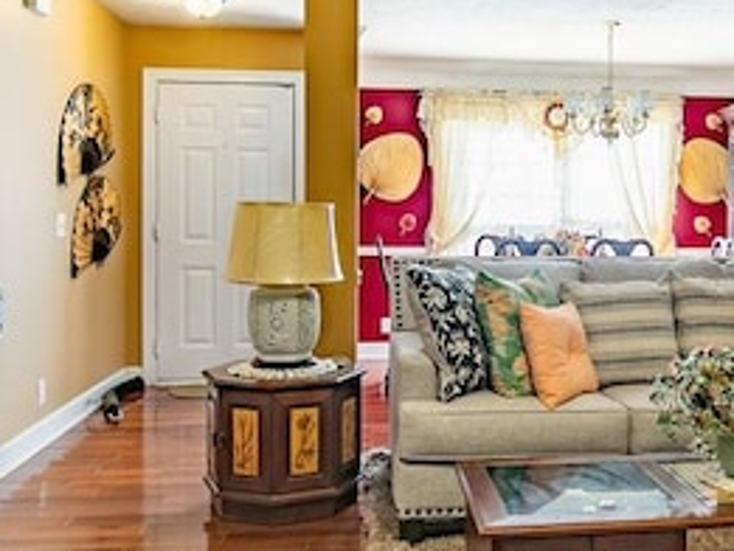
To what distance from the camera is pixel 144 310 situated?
6.25 meters

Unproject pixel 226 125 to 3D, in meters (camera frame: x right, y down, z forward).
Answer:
(-0.90, -1.00, 6.12)

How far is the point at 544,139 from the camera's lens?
7.48 meters

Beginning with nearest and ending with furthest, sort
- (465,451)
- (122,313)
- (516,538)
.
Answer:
(516,538) < (465,451) < (122,313)

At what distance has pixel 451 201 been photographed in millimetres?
7438

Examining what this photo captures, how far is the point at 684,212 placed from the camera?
7599mm

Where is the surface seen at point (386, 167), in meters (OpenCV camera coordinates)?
(0.18, -0.88, 7.36)

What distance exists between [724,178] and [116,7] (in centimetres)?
494

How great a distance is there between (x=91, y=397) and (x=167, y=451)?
3.54ft

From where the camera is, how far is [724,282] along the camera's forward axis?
382cm

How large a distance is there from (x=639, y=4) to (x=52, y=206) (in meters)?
3.61

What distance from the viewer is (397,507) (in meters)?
3.35

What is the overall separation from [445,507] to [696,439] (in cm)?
105

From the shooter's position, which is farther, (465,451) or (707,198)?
(707,198)

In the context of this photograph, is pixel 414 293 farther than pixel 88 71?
No

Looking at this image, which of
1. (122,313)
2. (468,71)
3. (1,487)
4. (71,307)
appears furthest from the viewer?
(468,71)

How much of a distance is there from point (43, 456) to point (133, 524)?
3.91ft

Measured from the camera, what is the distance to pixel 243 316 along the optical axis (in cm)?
626

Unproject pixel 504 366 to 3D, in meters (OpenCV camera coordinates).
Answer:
(0.52, 0.34, 3.42)

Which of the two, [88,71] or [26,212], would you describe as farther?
[88,71]

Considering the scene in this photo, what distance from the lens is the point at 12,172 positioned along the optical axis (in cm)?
439

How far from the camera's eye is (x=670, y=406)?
8.43 ft

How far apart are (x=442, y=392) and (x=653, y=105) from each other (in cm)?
495
